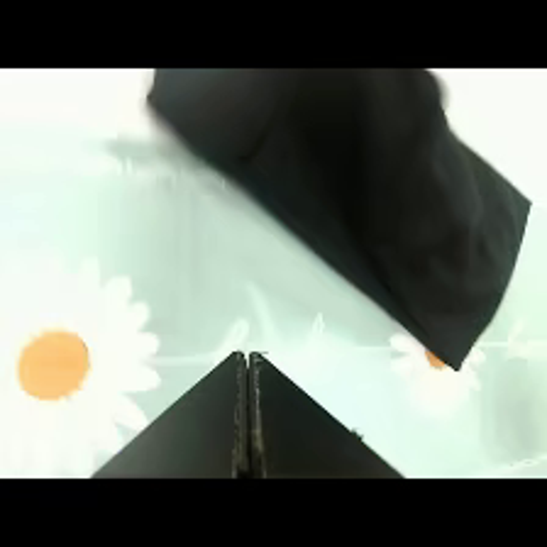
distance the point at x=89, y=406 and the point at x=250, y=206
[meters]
0.160 m
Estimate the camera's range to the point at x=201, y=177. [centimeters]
36.5 cm
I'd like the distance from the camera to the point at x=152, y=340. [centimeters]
33.7 cm
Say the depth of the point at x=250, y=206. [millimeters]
383 mm
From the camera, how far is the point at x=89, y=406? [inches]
12.3 in
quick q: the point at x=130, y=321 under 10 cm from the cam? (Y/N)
N
